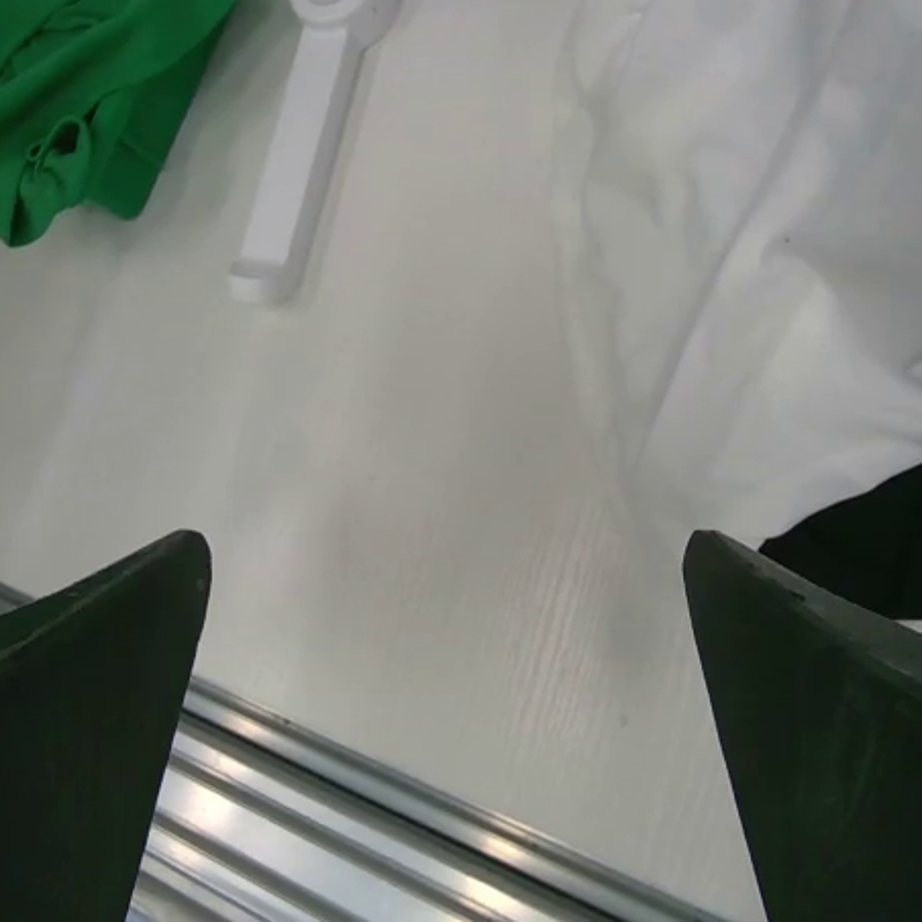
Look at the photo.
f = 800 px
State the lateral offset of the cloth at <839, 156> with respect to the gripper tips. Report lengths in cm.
12.7 cm right.
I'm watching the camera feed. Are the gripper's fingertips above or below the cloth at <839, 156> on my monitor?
Below.
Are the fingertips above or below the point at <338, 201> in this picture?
Below.
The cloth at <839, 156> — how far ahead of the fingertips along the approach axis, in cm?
15.7 cm.
